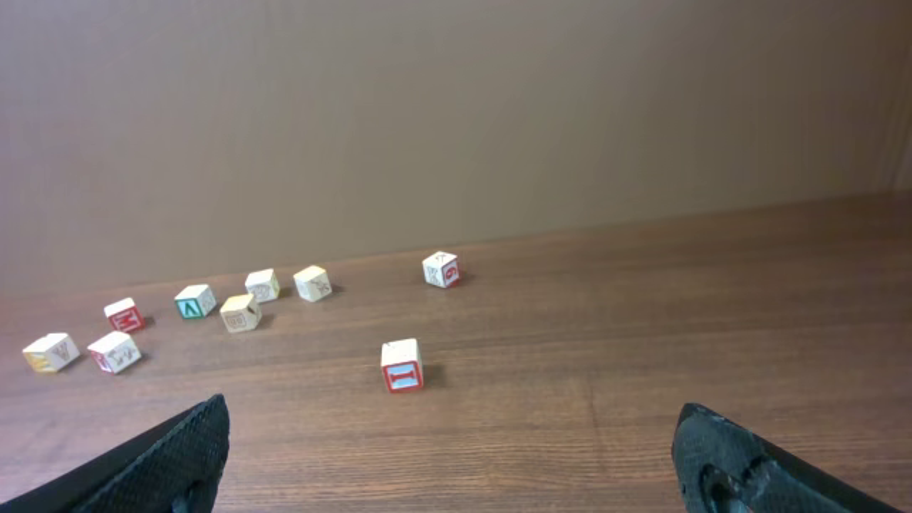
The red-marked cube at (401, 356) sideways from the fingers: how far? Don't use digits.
Left by forty-four millimetres.
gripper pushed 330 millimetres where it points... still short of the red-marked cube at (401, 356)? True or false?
False.
